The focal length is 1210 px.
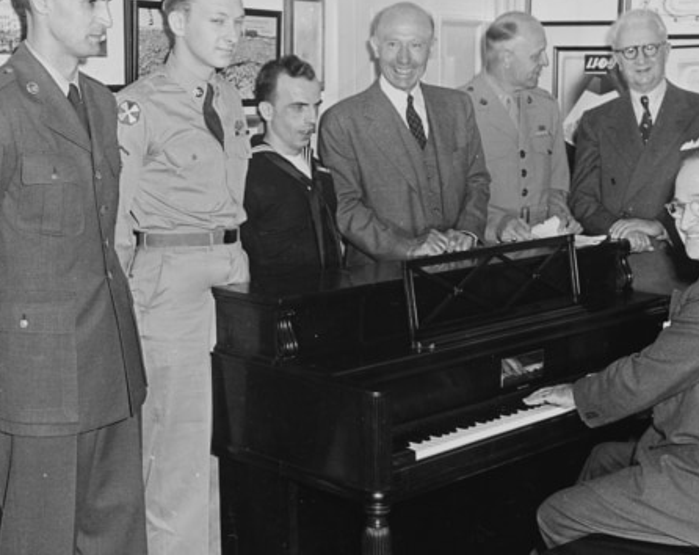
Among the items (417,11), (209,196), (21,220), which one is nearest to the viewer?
(21,220)

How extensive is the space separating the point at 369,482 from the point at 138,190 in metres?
1.05

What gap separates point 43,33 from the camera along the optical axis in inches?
116

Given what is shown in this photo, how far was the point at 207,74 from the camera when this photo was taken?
3.47 metres

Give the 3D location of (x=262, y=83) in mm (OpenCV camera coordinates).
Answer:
(-277, -616, 3857)

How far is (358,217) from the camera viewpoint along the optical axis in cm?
399

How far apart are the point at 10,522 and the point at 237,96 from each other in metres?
1.42

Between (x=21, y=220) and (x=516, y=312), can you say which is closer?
(x=21, y=220)

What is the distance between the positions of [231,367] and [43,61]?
97cm

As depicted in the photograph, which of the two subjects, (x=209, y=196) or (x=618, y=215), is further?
(x=618, y=215)

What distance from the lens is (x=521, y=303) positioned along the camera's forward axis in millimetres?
3693

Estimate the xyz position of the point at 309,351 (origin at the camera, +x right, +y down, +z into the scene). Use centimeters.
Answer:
(-11, 20, 325)

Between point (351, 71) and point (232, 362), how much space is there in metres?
1.78

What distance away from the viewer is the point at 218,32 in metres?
3.41

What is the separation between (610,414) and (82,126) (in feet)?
5.19

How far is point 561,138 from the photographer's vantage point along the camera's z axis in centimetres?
480

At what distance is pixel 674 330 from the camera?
3.11 metres

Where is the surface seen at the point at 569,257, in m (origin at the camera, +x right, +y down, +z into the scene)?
(0.69, -0.06, 3.79)

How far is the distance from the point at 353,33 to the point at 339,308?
1774mm

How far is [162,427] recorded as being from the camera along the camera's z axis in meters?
3.44

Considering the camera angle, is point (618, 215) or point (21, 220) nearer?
point (21, 220)

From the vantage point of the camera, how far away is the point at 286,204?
374cm

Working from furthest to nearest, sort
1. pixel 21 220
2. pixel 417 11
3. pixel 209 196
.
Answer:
pixel 417 11 → pixel 209 196 → pixel 21 220
